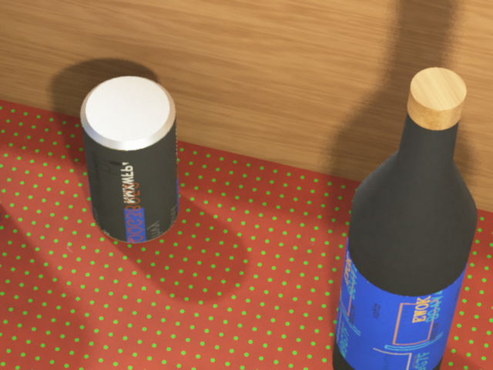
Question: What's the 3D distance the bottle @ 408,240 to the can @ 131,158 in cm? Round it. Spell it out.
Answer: twenty-three centimetres

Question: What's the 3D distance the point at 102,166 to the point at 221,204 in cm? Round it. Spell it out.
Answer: thirteen centimetres

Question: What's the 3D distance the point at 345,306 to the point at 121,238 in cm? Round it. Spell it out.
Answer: twenty-one centimetres

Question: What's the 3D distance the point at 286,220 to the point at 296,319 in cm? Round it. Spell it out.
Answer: nine centimetres

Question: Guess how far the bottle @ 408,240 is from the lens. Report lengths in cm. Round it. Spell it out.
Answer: eighty-two centimetres

